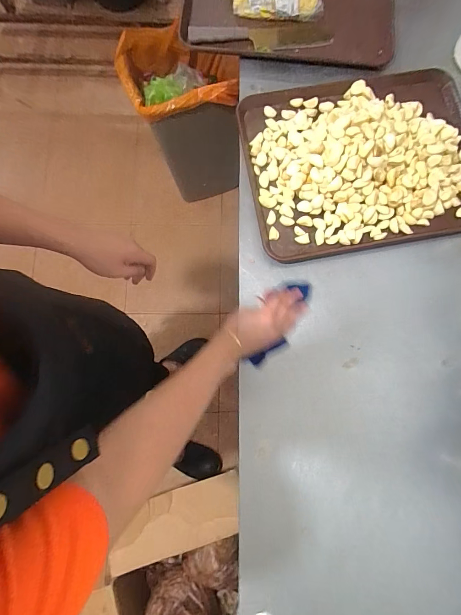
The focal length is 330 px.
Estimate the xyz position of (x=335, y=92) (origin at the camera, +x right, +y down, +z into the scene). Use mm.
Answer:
(214, -435, 663)

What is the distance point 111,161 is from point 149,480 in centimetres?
162.7

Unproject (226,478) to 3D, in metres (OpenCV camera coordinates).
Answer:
(-0.009, 0.535, 1.033)

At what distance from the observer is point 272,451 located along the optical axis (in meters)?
0.546

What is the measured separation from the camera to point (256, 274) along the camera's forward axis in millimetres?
614

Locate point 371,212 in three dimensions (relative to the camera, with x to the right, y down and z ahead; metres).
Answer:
(0.263, -0.176, 0.602)

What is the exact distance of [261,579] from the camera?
0.506 m

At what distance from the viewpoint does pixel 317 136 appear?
0.614 m

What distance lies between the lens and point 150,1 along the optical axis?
1.597 meters

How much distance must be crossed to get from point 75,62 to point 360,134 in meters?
1.533

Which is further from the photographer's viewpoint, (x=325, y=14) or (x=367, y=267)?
(x=325, y=14)

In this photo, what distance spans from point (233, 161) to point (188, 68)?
0.324m

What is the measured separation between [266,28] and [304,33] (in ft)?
0.267

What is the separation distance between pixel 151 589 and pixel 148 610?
0.171 feet

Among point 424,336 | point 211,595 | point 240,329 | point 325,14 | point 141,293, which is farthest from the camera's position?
point 141,293

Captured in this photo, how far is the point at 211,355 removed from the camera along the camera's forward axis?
491mm

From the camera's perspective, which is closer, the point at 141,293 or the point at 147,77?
the point at 147,77

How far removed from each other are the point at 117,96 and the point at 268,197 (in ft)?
4.472

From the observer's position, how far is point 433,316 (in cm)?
58.4

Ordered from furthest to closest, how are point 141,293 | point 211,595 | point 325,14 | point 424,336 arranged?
point 141,293
point 211,595
point 325,14
point 424,336

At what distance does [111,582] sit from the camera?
966mm

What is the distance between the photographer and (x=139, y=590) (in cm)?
108.9

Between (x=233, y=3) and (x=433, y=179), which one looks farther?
(x=233, y=3)
